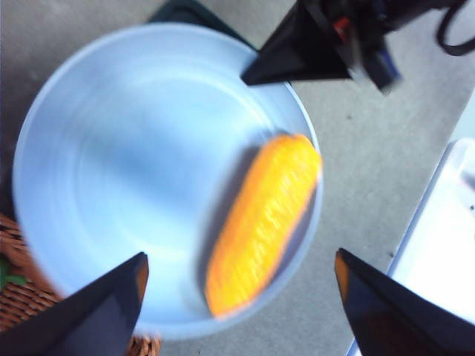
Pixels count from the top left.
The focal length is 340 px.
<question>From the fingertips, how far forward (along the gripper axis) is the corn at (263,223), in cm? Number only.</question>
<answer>11.7</answer>
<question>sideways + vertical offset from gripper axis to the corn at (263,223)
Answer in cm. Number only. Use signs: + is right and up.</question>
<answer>(1.4, -4.8)</answer>
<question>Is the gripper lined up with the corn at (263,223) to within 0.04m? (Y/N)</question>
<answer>N</answer>
